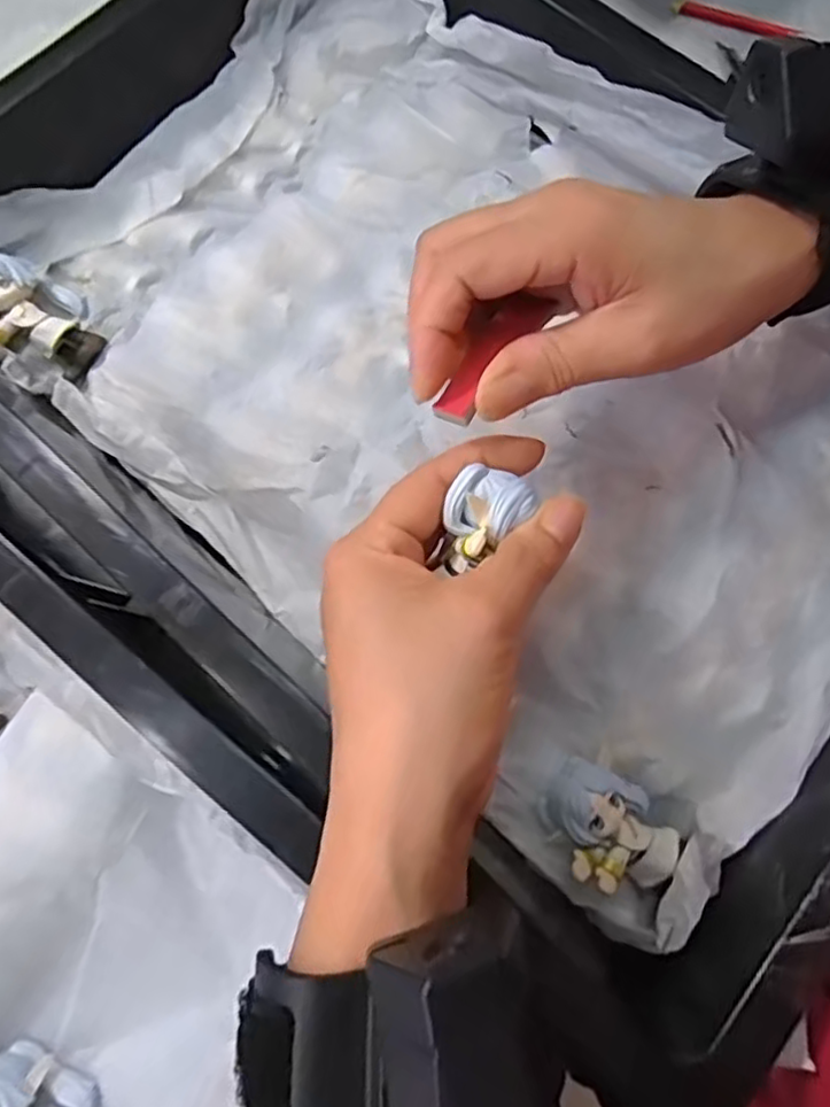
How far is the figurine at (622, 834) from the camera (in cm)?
26.8
